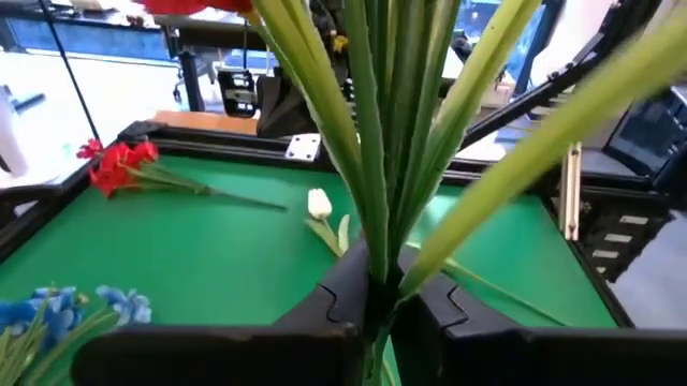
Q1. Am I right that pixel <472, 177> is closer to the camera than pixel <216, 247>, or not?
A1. no

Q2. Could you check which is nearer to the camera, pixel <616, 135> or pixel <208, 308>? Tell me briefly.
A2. Pixel <208, 308> is closer.

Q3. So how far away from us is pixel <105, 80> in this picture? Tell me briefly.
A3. I'd estimate 2.92 meters.

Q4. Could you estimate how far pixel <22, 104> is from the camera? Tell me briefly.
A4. The camera is 2.50 meters from pixel <22, 104>.

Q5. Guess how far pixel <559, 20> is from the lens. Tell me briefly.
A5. Somewhere near 2.79 meters.

